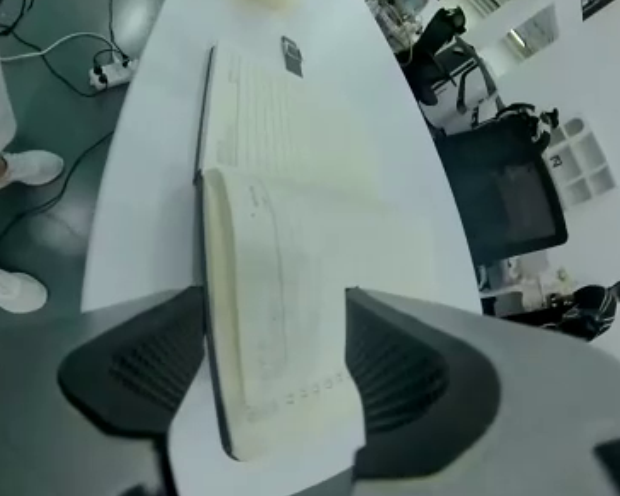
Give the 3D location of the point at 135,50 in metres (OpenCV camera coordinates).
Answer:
(-0.778, -0.834, 0.738)

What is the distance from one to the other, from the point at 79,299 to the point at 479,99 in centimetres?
353.9

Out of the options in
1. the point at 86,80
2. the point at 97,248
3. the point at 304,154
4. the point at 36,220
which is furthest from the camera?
the point at 86,80

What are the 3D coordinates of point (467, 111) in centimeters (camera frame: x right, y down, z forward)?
(193.2, -145.7, 254.4)

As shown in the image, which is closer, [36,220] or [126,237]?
[126,237]

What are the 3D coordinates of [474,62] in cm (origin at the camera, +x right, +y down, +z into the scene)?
(182.1, -176.0, 201.2)

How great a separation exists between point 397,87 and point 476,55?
2.65 metres

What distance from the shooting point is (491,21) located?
2029 mm

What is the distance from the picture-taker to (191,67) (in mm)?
162

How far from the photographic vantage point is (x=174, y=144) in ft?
0.49

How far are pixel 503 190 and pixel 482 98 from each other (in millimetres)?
2410

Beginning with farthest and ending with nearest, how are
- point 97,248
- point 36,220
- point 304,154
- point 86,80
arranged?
point 86,80 → point 36,220 → point 304,154 → point 97,248

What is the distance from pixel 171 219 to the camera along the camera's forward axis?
5.67 inches

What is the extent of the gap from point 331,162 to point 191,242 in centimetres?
16.3

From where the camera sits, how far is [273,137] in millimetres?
198

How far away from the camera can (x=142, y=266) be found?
5.10 inches

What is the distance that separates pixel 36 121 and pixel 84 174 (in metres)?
0.27

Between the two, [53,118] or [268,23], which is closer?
[268,23]

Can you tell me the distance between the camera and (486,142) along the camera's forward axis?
31.81 inches

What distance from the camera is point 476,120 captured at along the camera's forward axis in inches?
108.15

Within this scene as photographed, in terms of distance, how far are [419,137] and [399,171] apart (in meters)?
0.20

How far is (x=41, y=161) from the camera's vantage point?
0.49 m

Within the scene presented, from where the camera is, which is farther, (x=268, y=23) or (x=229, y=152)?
(x=268, y=23)
